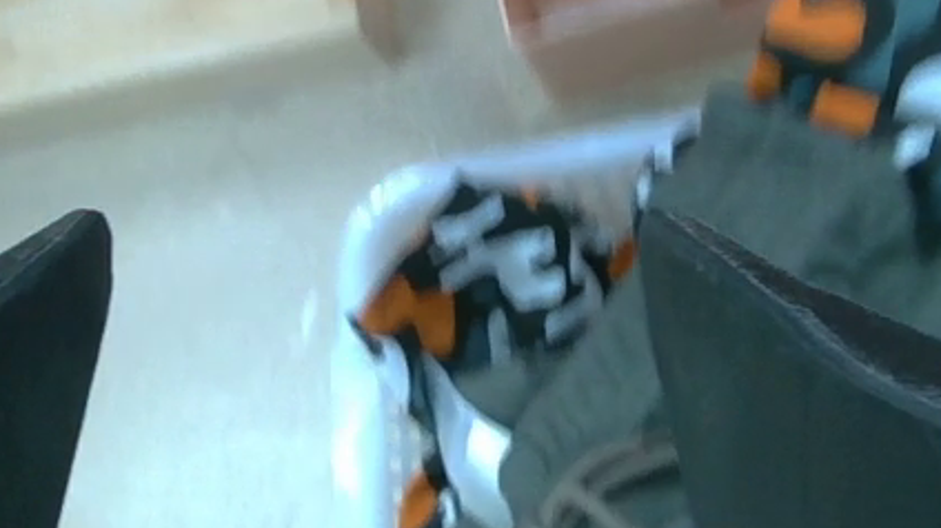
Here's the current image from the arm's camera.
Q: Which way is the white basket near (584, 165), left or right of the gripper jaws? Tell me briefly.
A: The white basket near (584, 165)? right.
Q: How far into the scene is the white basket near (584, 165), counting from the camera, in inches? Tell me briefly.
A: Approximately 13.6 inches.
